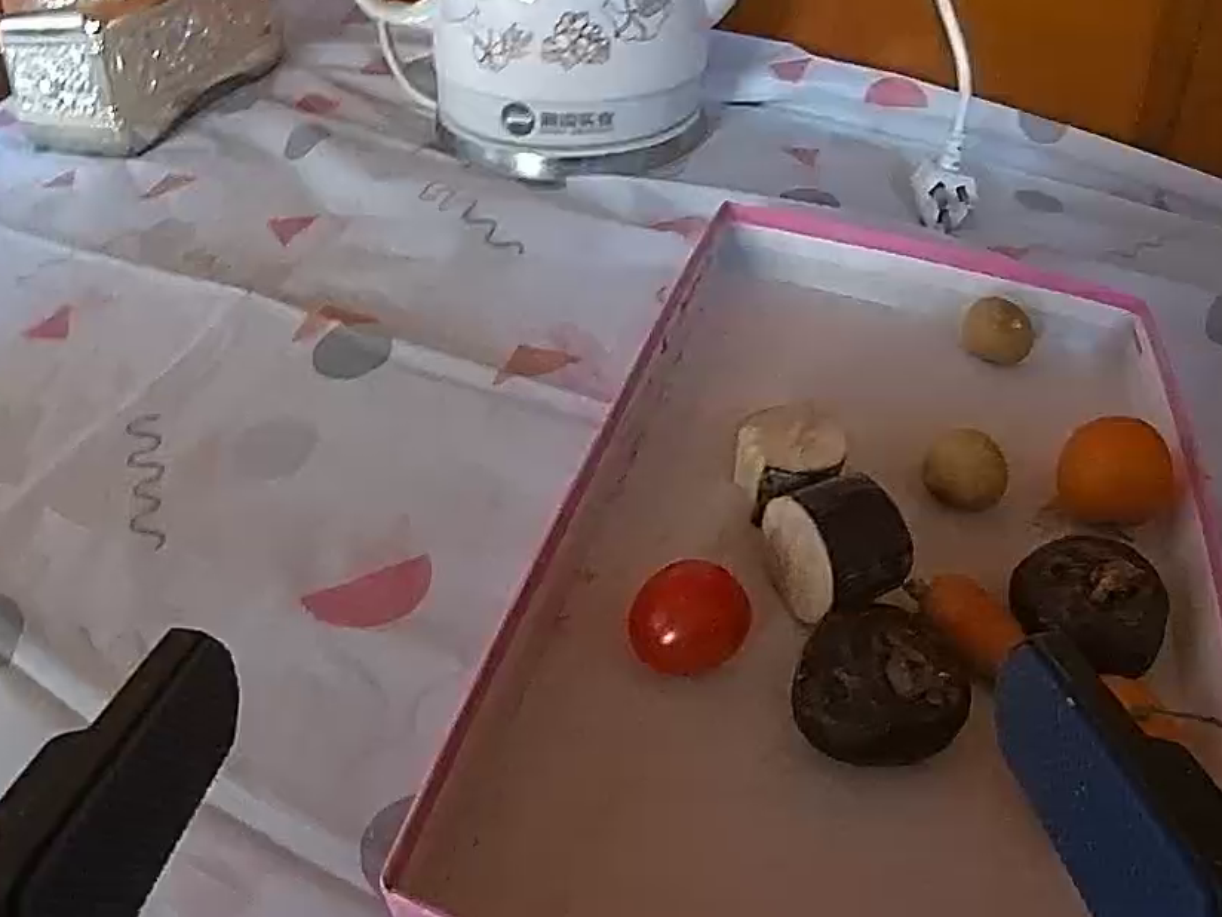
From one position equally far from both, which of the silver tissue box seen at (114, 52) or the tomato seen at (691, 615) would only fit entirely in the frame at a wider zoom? The silver tissue box.
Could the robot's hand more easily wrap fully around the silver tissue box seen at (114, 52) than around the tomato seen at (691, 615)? No.
